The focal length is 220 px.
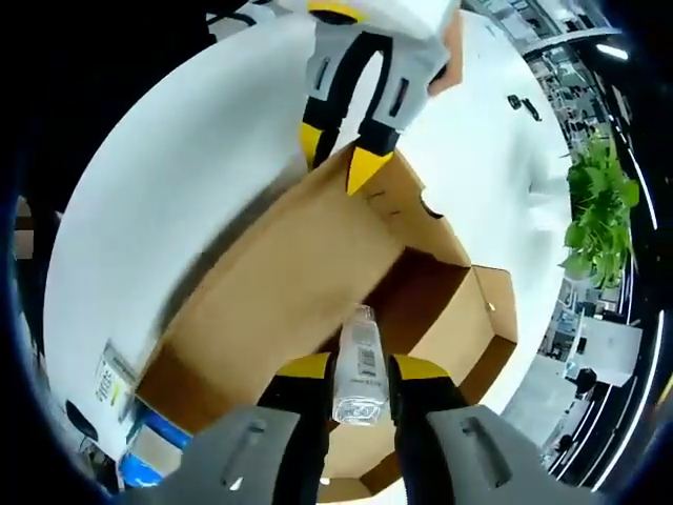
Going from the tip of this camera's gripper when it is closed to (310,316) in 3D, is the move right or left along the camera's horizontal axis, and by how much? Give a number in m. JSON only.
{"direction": "left", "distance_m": 0.054}

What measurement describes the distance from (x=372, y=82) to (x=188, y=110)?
0.24 metres

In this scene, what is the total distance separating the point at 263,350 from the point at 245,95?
0.29 m

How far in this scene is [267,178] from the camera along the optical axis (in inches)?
8.12

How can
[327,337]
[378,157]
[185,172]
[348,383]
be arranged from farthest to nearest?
[327,337] > [185,172] > [378,157] > [348,383]

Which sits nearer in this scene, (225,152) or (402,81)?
(402,81)

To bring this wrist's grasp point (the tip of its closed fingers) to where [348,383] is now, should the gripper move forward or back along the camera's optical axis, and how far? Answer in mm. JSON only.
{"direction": "back", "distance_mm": 33}

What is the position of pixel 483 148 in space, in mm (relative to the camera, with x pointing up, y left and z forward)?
(209, -258, 339)

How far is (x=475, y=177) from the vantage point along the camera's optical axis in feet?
1.08

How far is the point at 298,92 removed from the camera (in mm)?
207

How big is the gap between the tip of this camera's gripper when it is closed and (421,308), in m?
0.09

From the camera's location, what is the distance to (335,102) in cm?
12.8

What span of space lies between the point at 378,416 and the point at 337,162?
0.17m

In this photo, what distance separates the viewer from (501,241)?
36.8 centimetres

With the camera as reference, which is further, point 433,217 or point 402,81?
point 433,217

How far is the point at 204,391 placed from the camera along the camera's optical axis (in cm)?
17.0

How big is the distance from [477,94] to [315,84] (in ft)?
1.51

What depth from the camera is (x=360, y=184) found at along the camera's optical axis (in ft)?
0.54

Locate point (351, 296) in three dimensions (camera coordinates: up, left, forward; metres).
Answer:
(-0.045, -0.001, 0.246)

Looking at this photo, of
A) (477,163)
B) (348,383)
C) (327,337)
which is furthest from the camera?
(477,163)

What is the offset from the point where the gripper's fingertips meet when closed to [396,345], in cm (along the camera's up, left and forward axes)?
(-2.5, -3.0, 5.7)

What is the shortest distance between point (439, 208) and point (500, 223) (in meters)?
0.18

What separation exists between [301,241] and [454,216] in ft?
0.75

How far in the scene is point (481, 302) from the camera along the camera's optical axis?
0.21m

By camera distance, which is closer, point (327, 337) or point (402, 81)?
point (402, 81)

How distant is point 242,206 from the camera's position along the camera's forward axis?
0.651ft

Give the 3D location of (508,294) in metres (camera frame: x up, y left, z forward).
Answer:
(-0.038, -0.157, 0.178)
